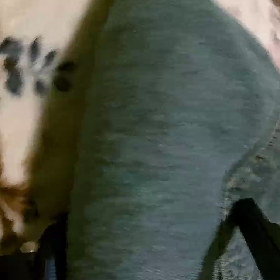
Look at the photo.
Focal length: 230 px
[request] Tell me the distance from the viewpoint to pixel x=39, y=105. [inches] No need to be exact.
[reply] 3 in
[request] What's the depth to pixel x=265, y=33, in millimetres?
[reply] 165 mm
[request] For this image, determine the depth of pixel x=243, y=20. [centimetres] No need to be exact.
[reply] 15 cm
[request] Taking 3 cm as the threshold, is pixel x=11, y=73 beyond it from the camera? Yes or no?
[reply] Yes
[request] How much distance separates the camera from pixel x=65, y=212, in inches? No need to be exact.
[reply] 4 in
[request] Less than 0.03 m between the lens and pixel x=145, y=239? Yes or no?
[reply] No
